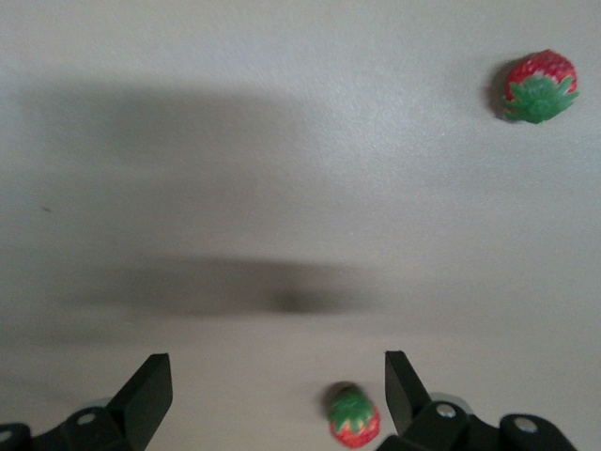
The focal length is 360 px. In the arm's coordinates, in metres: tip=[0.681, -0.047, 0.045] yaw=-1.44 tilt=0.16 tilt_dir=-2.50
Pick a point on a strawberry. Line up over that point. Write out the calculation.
Strawberry: pixel (541, 84)
Spot straight below the gripper: (276, 303)
Offset right in the image ≈ 0.131 m
Offset up in the image ≈ 0.121 m
Image right, in the arm's axes = (cos(yaw), sin(yaw)) = (cos(-1.44), sin(-1.44)) = (0.130, -0.991)
Image up, in the arm's axes = (-sin(yaw), cos(yaw)) = (0.991, 0.130)
Move = offset right × image right + offset up × image up = 0.131 × (0.130, -0.991) + 0.121 × (0.991, 0.130) = (0.137, -0.114) m
Goal = tip + move = (0.681, -0.047) + (0.137, -0.114) = (0.818, -0.161) m
Distance to move = √(0.137² + (-0.114)²) = 0.178 m
Already lined up (within 0.02 m)? 0.178 ≥ 0.02, so no
